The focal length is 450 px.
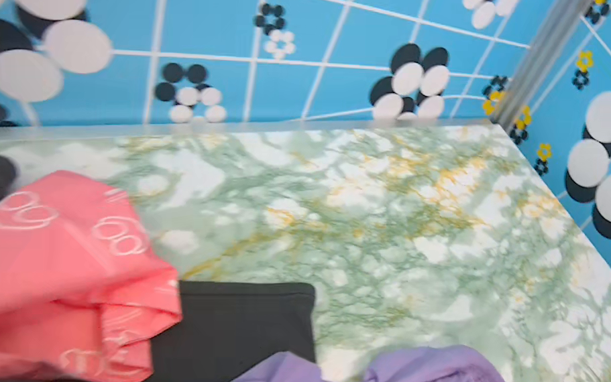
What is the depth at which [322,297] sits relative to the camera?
0.484 m

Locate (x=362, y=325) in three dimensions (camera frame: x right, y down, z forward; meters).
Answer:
(0.064, 0.135, 0.472)

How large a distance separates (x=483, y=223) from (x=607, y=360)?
241 mm

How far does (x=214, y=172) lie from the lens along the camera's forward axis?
0.569 m

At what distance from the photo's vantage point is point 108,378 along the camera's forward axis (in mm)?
379

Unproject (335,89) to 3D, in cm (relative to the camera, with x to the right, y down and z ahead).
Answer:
(5.2, -13.9, 69.1)

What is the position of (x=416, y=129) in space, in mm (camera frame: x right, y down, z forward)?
(188, -95, 735)

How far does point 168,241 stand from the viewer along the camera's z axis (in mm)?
492

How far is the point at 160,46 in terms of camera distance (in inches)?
22.48

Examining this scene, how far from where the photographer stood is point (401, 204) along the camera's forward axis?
23.93 inches

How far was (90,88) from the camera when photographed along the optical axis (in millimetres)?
579

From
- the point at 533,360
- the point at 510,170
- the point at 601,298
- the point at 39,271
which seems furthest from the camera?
the point at 510,170

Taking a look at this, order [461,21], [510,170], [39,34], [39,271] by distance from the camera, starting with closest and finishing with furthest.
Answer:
[39,271]
[39,34]
[461,21]
[510,170]

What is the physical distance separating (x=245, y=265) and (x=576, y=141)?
60.5cm

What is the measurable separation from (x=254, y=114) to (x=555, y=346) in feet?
1.636

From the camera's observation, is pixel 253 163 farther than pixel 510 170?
No

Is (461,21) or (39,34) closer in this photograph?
(39,34)

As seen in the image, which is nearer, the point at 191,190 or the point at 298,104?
the point at 191,190

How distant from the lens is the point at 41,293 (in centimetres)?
36.2

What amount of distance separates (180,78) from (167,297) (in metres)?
0.277

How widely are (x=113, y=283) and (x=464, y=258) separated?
0.396 m

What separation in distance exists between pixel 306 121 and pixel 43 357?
44.3 centimetres

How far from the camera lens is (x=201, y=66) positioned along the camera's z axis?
0.603 meters
